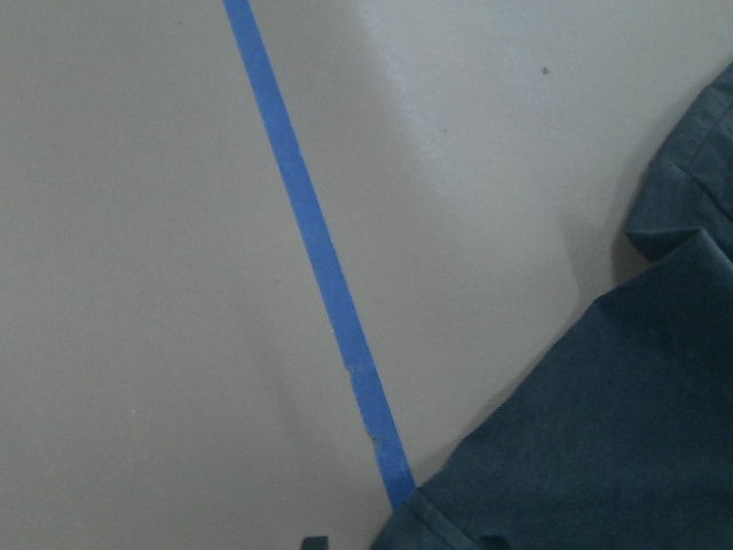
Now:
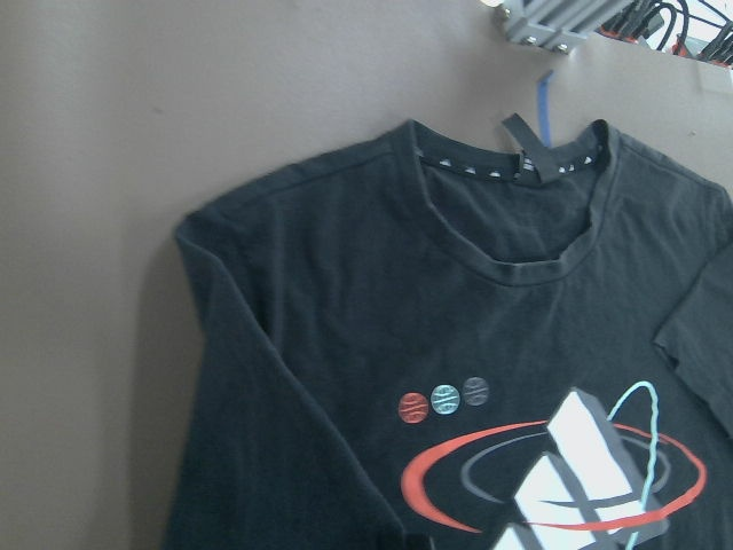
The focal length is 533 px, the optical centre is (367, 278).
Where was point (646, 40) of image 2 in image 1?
out of view
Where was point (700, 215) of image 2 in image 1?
out of view
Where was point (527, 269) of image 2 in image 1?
out of view
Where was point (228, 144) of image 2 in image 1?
[631, 86]
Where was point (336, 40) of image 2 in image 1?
out of view
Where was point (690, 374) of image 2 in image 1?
out of view
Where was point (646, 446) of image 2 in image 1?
out of view
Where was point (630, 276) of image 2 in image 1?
out of view
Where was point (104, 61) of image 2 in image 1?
[474, 34]
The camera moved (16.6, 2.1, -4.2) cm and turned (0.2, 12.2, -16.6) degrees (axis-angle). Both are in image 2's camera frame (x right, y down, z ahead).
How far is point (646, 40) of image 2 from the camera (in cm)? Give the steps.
Same point in image 1: out of view, so can't triangulate
Depth by eye: about 58.5 cm
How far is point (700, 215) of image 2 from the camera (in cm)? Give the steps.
Same point in image 1: out of view, so can't triangulate
Depth by eye: about 47.1 cm
